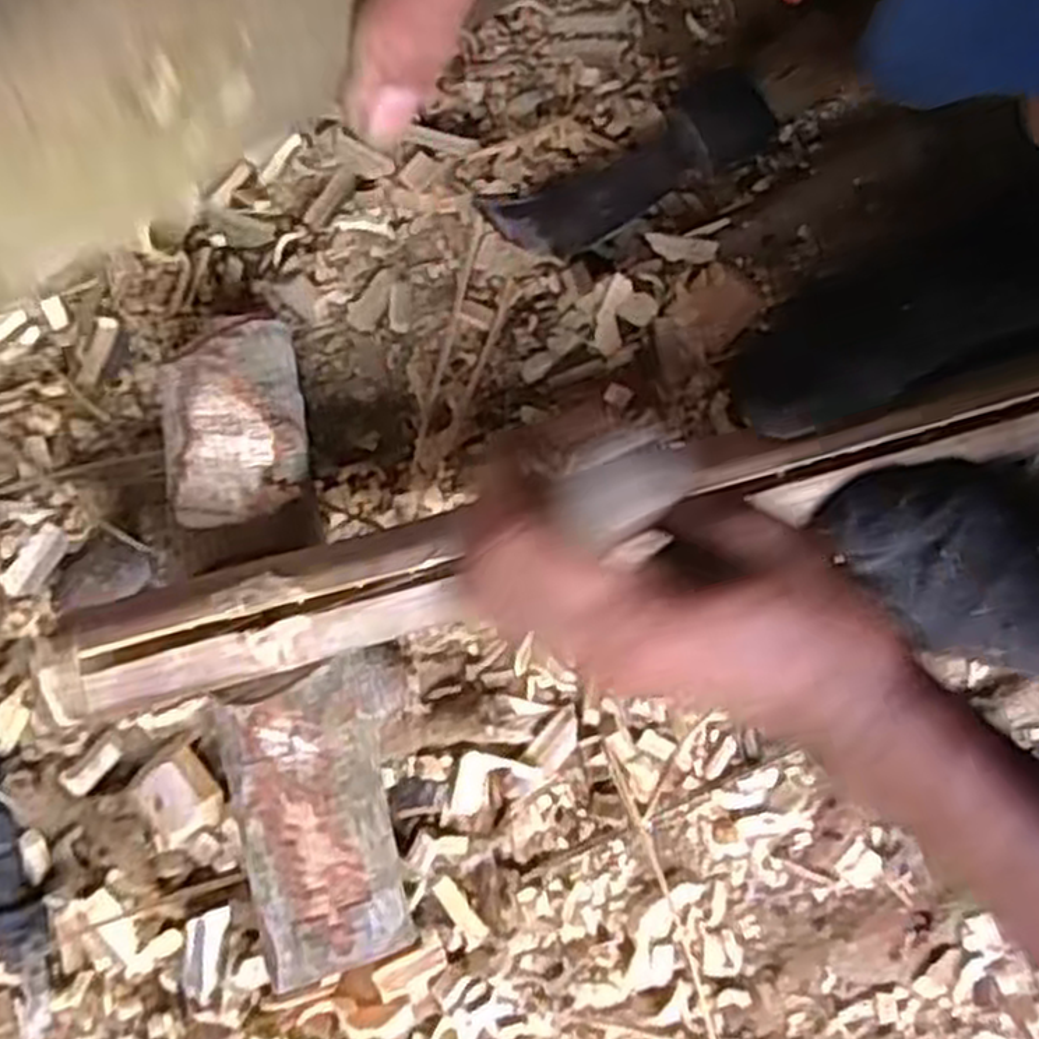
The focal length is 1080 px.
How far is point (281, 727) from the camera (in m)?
0.534
